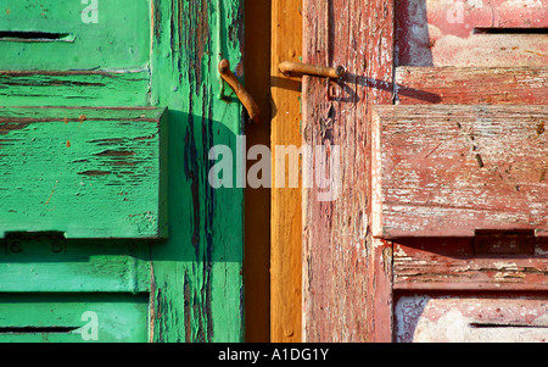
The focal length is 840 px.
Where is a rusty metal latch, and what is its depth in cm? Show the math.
Location: (311, 70)
Edges: (278, 66), (345, 72)
Span in the image = √((345 - 278)² + (72 - 66)²) = 67 px
Physical span ≈ 7.5 cm
Distance = focal length × physical span / span in the image = 840 × 7.5 / 67 = 94.0 cm
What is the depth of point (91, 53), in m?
0.962
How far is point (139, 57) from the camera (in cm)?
96.3
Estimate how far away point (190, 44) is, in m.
0.962
